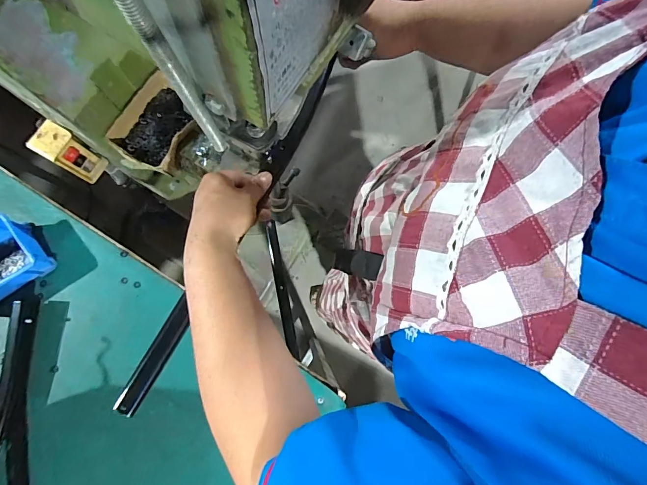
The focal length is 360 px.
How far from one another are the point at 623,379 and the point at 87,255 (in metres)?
0.663

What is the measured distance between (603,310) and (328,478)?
165 mm

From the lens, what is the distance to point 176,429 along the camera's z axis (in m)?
0.547

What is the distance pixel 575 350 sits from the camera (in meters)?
0.150

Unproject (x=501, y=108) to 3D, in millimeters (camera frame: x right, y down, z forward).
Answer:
(115, -87, 232)

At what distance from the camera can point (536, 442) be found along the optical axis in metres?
0.148

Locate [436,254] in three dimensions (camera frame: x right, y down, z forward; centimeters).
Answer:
(6.9, 0.7, 21.8)

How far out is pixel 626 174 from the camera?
16.0 cm

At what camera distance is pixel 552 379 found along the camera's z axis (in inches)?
5.92

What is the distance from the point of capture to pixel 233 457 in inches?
9.98

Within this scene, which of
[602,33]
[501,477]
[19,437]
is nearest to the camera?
[501,477]

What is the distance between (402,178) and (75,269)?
525 mm

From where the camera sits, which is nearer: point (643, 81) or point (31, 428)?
point (643, 81)

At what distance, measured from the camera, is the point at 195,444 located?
1.811 ft

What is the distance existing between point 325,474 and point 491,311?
5.21 inches

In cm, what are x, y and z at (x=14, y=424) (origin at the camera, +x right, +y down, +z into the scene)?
(-48.2, 28.4, 56.0)

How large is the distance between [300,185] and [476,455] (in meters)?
1.323

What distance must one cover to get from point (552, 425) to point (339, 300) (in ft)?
1.471

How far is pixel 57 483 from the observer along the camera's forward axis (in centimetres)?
52.3

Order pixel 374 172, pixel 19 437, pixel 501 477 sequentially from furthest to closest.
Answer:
pixel 19 437, pixel 374 172, pixel 501 477

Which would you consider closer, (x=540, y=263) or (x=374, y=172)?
(x=540, y=263)

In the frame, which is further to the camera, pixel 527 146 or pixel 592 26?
pixel 592 26

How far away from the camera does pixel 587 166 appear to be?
0.548ft
